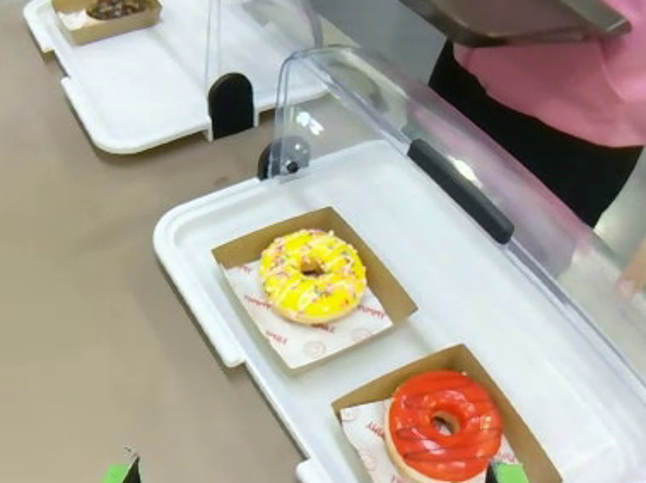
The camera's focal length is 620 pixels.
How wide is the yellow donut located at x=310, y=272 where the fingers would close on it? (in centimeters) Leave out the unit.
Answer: 9
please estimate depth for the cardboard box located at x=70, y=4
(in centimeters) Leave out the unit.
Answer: 84
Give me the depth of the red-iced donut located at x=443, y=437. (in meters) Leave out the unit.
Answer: 0.44
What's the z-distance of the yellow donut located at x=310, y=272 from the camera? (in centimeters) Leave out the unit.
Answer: 55
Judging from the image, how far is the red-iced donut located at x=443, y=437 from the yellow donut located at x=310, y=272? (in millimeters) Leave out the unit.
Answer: 193
